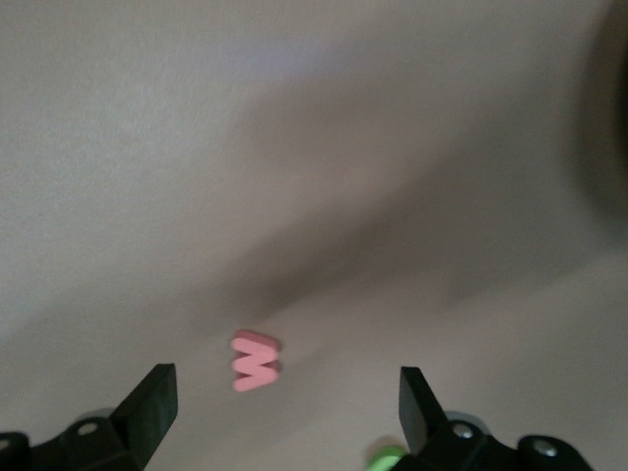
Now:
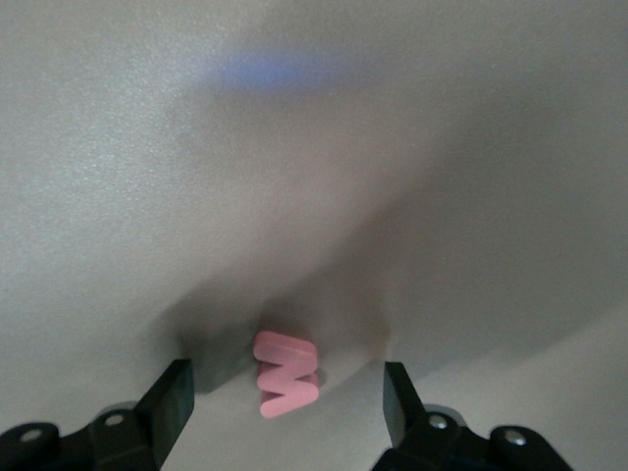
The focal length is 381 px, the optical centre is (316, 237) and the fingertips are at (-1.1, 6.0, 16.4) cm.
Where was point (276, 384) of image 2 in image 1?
[246, 367]
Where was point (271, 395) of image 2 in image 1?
[242, 375]
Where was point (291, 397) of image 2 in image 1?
[258, 378]
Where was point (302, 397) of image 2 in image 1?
[266, 378]
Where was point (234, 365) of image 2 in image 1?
[216, 352]
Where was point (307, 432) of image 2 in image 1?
[268, 403]
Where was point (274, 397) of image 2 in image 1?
[244, 377]
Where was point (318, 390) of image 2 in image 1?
[277, 373]
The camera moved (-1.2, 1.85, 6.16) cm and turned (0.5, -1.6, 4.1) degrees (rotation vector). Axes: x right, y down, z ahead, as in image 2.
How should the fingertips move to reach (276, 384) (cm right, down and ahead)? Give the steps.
In image 1: (246, 367)
Lens distortion: small, but there's too little parallax to triangulate reliably
Depth ≈ 14.8 cm
Right of the camera = (x - centre x) * depth / focal length = (276 - 316) * 14.8 / 381 = -1.6 cm
Down from the camera = (y - centre y) * depth / focal length = (384 - 237) * 14.8 / 381 = 5.7 cm
Offset = (right, down, depth) - fingertips = (-1.6, 5.7, 14.8) - (-1.1, 6.0, 16.4) = (-0.5, -0.3, -1.6) cm
Between the fingers? yes
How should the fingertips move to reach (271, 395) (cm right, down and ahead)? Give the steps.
In image 1: (242, 375)
Lens distortion: small
Without the rotation = (242, 375) rotated by (-0.5, 1.6, -4.1) degrees = (263, 383)
Parallax in y = 383 - 395 = -12 px
Pixels from centre = 383 - 237 = 146 px
Depth = (focal length * move down - pixels from centre * move ahead) / parallax = (381 * 1.85 - 146 * 6.16) / (-12) = (704.85 - 899.36) / (-12) = -194.51 / (-12) = 16.2 cm
Right of the camera = (x - centre x) * depth / focal length = (271 - 316) * 16.2 / 381 = -1.9 cm
Down from the camera = (y - centre y) * depth / focal length = (395 - 237) * 16.2 / 381 = 6.7 cm
Offset = (right, down, depth) - fingertips = (-1.9, 6.7, 16.2) - (-1.1, 6.0, 16.4) = (-0.8, 0.7, -0.2) cm
Between the fingers? yes
